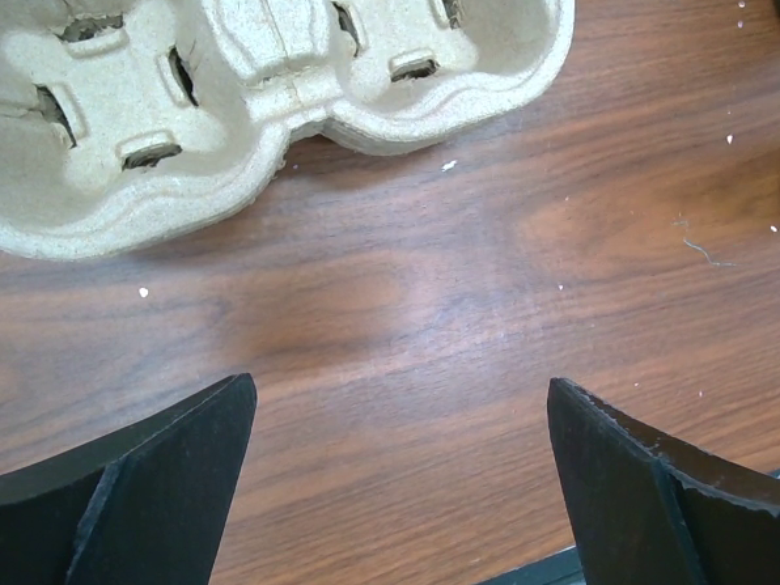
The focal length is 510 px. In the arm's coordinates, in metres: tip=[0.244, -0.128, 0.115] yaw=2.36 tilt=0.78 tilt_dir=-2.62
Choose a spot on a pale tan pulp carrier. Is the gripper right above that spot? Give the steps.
Pale tan pulp carrier: at (155, 102)
Going straight down, the gripper lands at: (353, 334)
Error right in the picture ≈ -0.077 m
Error up in the picture ≈ 0.094 m
Picture right, in the arm's axes = (cos(yaw), sin(yaw)) = (cos(2.36), sin(2.36)) = (-0.710, 0.704)
Picture up, in the arm's axes = (-sin(yaw), cos(yaw)) = (-0.704, -0.710)
Move = error right × picture right + error up × picture up = -0.077 × (-0.710, 0.704) + 0.094 × (-0.704, -0.710) = (-0.012, -0.121) m
Goal = tip + move = (0.244, -0.128) + (-0.012, -0.121) = (0.232, -0.249) m
Distance to move = √((-0.012)² + (-0.121)²) = 0.122 m
Lined up (within 0.02 m)? 0.122 ≥ 0.02, so no
